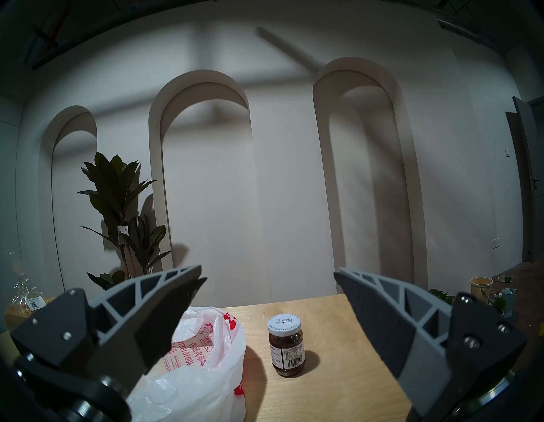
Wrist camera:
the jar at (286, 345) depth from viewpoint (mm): 307
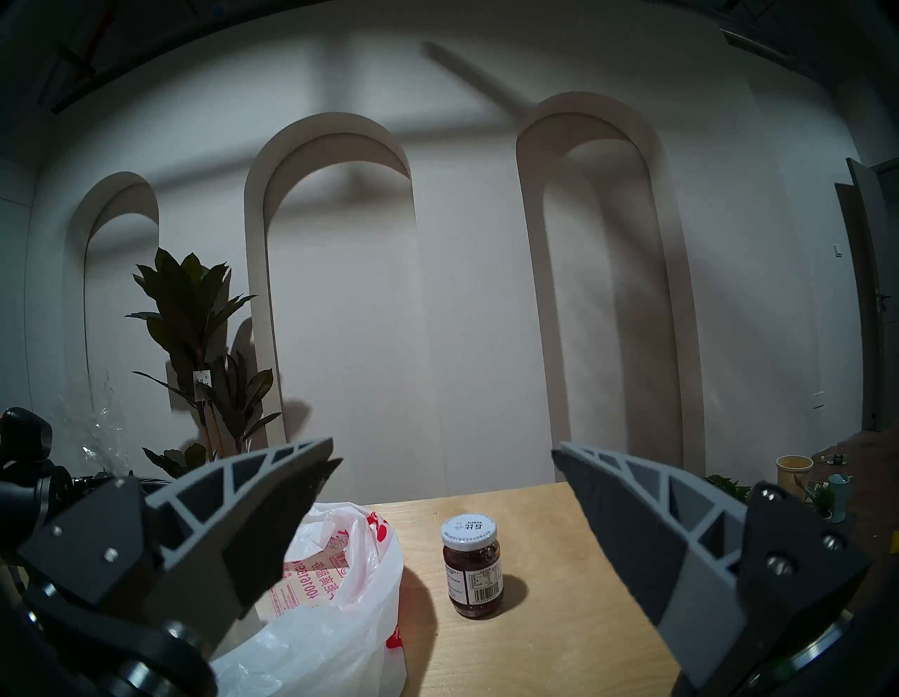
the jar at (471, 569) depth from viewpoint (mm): 307
